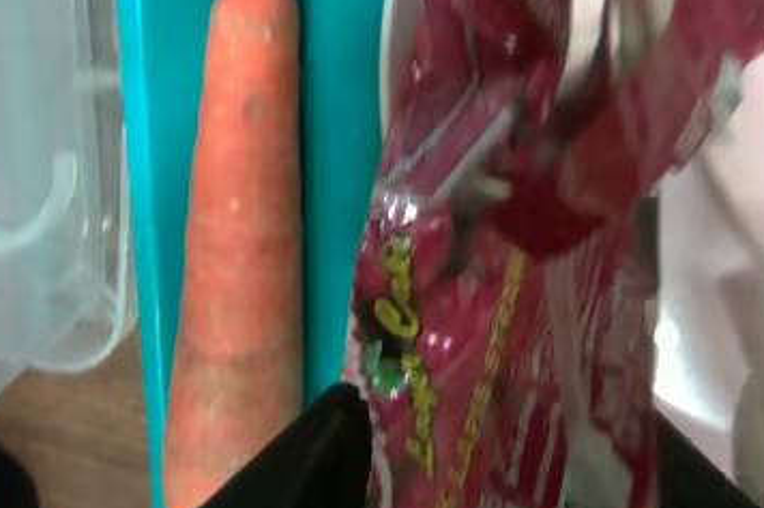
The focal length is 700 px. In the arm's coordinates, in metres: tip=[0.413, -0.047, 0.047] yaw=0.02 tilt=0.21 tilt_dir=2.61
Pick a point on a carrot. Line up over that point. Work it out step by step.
Carrot: pixel (239, 341)
Where the gripper would land: (524, 267)
Error right in the picture ~ -0.052 m
Error up in the picture ~ -0.013 m
Picture right, in the arm's axes = (cos(yaw), sin(yaw)) = (cos(0.02), sin(0.02)) = (1.000, 0.020)
Picture up, in the arm's axes = (-sin(yaw), cos(yaw)) = (-0.020, 1.000)
Move = error right * picture right + error up * picture up = -0.052 * (1.000, 0.020) + (-0.013) * (-0.020, 1.000) = (-0.052, -0.014) m
Target = tip + move = (0.413, -0.047) + (-0.052, -0.014) = (0.361, -0.061) m
Length of the move = sqrt((-0.052)**2 + (-0.014)**2) = 0.054 m
Already lined up (within 0.02 m)? 0.054 >= 0.02, so no
